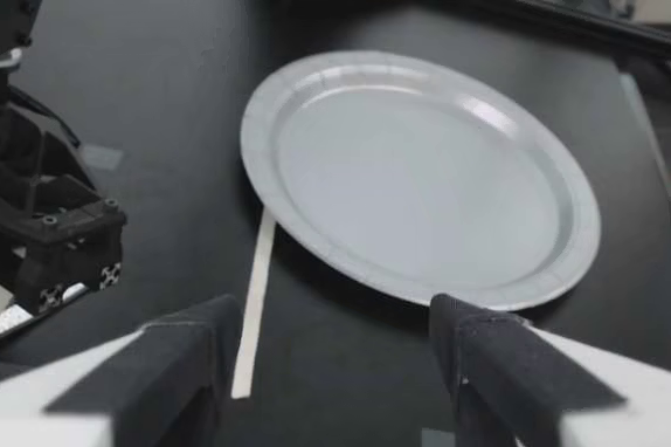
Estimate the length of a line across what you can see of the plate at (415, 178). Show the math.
Actual size ≈ 25.7 cm
Edges: (246, 107), (594, 256)
Size in the image = √((594 − 246)² + (256 − 107)²) = 379 px
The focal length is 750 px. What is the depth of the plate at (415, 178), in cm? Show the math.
Distance = focal length × actual size ÷ size in the image = 750 × 25.7 ÷ 379 = 50.9 cm
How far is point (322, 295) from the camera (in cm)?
43.8
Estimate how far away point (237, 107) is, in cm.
53.4
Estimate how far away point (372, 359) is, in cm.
41.7
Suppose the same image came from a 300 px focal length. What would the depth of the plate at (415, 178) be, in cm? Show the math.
Distance = focal length × actual size ÷ size in the image = 300 × 25.7 ÷ 379 = 20.3 cm
